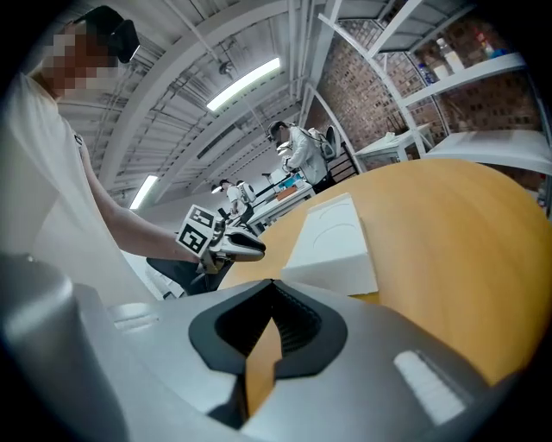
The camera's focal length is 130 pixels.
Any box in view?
Yes
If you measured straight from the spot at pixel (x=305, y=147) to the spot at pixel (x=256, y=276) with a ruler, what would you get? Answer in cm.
Approx. 134.3cm
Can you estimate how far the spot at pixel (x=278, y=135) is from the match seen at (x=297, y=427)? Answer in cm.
I can't spot any match.
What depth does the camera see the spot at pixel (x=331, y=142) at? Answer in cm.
Approx. 139.8cm
